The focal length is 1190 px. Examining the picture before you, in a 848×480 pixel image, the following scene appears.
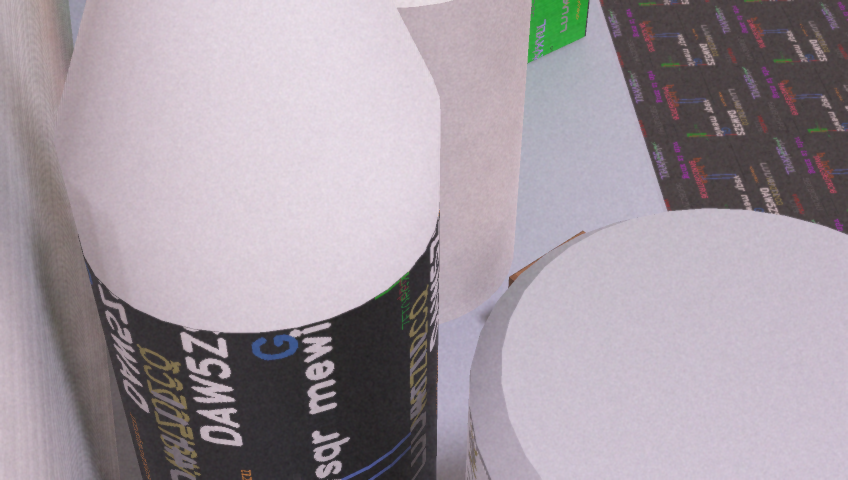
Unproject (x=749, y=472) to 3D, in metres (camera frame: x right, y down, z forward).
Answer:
(0.039, 0.028, 0.142)

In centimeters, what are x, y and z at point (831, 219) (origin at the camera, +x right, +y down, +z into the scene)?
(58.7, -3.0, 172.1)

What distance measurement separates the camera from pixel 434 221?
0.178 m

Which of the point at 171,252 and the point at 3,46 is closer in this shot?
the point at 171,252

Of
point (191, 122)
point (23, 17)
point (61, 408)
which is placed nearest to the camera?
point (191, 122)

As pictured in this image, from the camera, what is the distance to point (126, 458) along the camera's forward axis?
279 millimetres

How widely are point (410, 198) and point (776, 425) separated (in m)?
0.056

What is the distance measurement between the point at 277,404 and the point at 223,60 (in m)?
0.055

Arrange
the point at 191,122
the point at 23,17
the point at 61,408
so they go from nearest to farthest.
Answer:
the point at 191,122
the point at 61,408
the point at 23,17

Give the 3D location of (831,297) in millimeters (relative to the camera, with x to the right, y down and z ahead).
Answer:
(56, 8, 164)

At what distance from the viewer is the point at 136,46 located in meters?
0.147

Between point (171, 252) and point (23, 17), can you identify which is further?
point (23, 17)

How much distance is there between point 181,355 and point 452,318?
14.7 centimetres

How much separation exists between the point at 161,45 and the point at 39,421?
5.7cm

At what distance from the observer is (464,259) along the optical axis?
0.981ft

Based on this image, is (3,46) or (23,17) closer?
(3,46)

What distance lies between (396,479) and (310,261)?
0.195ft

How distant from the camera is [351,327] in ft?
0.558

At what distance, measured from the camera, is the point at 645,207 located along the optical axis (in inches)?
13.56

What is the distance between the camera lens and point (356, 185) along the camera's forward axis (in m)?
0.156

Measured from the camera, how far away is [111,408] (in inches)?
11.28

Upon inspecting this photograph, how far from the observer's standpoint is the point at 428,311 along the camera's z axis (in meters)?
0.188

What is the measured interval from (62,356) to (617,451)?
106 millimetres
